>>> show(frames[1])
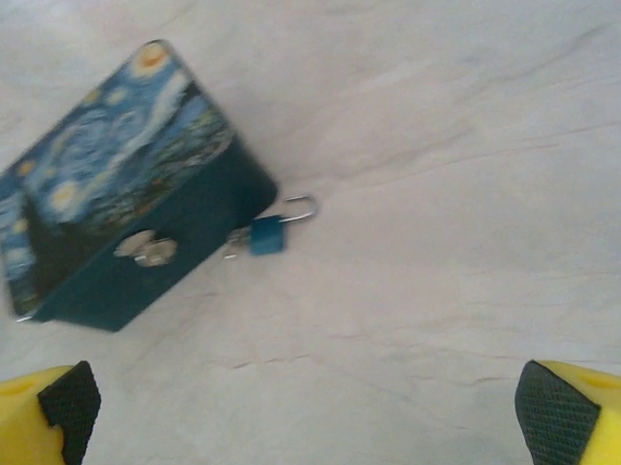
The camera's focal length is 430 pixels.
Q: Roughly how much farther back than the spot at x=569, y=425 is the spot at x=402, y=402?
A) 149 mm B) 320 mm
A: A) 149 mm
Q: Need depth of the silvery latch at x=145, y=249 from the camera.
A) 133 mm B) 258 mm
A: B) 258 mm
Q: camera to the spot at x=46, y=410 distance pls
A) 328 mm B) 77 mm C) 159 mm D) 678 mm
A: B) 77 mm
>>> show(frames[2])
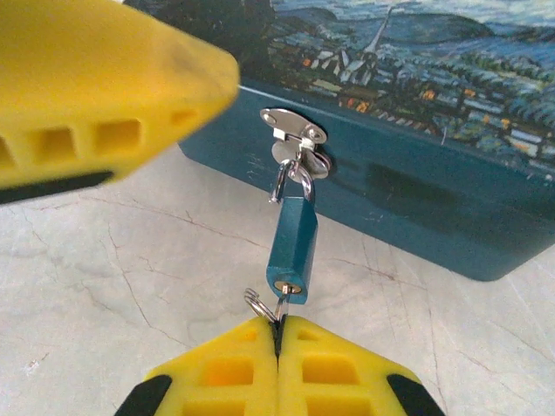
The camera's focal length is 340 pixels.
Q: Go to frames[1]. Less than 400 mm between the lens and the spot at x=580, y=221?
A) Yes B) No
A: A) Yes
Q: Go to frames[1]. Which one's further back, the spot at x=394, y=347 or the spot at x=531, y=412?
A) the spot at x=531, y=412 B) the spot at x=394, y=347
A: B) the spot at x=394, y=347
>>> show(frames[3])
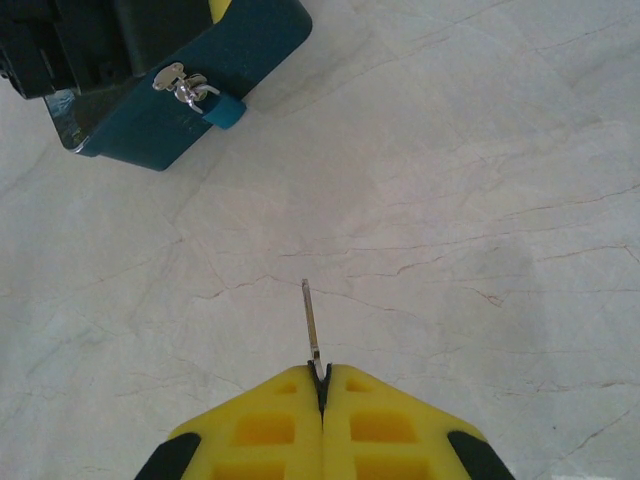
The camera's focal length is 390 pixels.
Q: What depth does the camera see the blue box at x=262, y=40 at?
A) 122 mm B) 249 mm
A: B) 249 mm
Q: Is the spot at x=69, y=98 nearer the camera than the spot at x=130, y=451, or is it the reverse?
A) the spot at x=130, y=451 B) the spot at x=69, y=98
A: B) the spot at x=69, y=98
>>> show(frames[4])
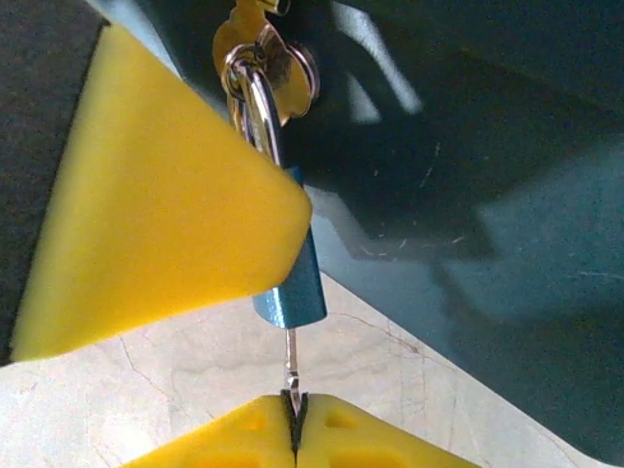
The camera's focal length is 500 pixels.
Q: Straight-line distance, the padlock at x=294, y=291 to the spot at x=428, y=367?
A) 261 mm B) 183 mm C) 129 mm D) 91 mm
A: D) 91 mm
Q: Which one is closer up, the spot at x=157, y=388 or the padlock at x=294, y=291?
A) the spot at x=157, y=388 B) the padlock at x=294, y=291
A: B) the padlock at x=294, y=291
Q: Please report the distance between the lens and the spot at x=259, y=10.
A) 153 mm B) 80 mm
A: B) 80 mm
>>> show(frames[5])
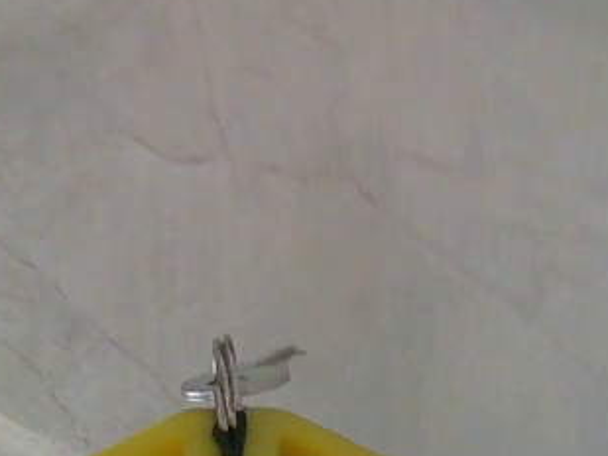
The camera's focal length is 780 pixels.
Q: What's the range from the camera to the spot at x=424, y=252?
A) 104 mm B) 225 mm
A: B) 225 mm
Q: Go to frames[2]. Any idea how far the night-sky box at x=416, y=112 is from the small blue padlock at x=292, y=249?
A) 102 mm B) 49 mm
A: B) 49 mm
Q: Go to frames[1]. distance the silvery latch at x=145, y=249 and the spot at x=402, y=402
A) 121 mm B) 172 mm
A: B) 172 mm
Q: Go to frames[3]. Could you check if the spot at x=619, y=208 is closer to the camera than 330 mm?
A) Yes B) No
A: A) Yes
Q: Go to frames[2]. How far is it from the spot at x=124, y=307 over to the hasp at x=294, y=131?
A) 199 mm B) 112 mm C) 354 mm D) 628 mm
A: B) 112 mm
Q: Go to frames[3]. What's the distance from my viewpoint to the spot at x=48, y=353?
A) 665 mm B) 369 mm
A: B) 369 mm
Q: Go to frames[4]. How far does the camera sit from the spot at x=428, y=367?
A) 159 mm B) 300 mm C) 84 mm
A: A) 159 mm
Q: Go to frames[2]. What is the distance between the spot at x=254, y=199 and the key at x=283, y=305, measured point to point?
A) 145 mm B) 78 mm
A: B) 78 mm
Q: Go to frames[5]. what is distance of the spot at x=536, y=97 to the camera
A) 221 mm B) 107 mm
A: A) 221 mm
